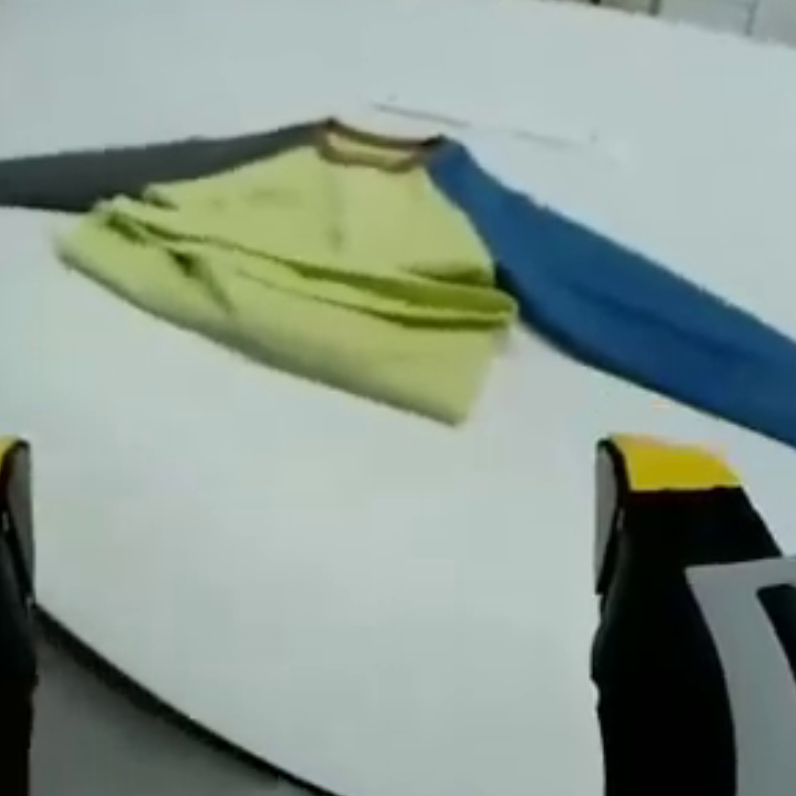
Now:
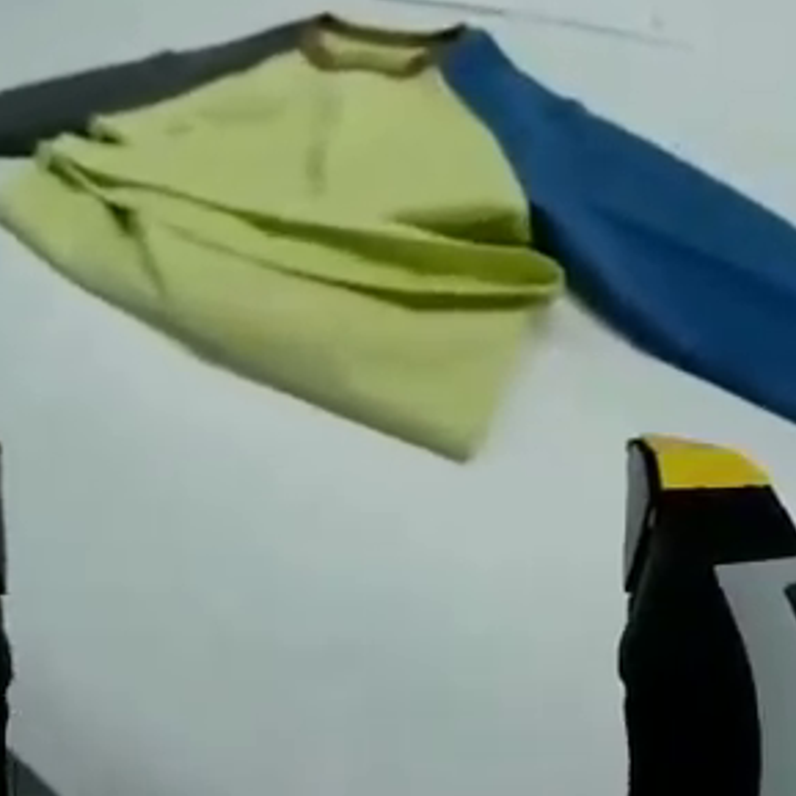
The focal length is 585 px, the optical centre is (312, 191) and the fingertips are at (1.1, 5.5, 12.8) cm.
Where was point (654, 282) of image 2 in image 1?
[582, 316]
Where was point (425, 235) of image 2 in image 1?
[417, 279]
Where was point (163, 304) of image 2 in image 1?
[230, 322]
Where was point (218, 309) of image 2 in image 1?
[274, 325]
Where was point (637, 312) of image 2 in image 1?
[569, 333]
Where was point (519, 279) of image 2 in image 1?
[484, 309]
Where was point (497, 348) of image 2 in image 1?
[472, 354]
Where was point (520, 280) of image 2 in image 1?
[485, 310]
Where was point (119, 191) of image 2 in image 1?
[183, 243]
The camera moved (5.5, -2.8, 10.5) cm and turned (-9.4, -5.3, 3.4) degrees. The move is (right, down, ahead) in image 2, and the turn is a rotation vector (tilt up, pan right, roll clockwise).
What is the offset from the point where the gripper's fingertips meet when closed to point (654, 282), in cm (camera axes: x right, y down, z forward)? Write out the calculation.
Match in image 1: (582, 316)
Lens distortion: large, but it mostly cancels out here
With the camera's turn undone = (582, 316) rotated by (9.4, 5.3, -3.4) degrees = (649, 204)
Shift in y = 204 − 282 = -78 px
Pixels from centre = 204 − 191 = 13 px
Depth = (focal length × move down − pixels from centre × move ahead) / shift = (585 × (-2.8) − 13 × 10.5) / (-78) = (-1638 − 136.5) / (-78) = -1774.5 / (-78) = 22.8 cm
Right of the camera ≈ 15.3 cm
Down from the camera ≈ 4.1 cm
Offset = (right, down, depth) − fingertips = (15.3, 4.1, 22.8) − (1.1, 5.5, 12.8) = (14.2, -1.4, 10.0) cm
Between the fingers? no
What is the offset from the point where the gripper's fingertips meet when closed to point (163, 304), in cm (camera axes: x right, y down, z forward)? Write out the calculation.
Match in image 1: (230, 322)
Lens distortion: small
With the camera's turn undone = (230, 322) rotated by (9.4, 5.3, -3.4) degrees = (291, 226)
Shift in x = 291 − 163 = 128 px
Pixels from centre = 291 − 312 = -21 px
Depth = (focal length × move right − pixels from centre × move ahead) / shift = (585 × 5.5 − (-21) × 10.5) / 128 = (3217.5 − (-220.5)) / 128 = 3438 / 128 = 26.9 cm
Right of the camera ≈ -7.1 cm
Down from the camera ≈ 5.4 cm
Offset = (right, down, depth) − fingertips = (-7.1, 5.4, 26.9) − (1.1, 5.5, 12.8) = (-8.2, -0.1, 14.1) cm
Between the fingers? no
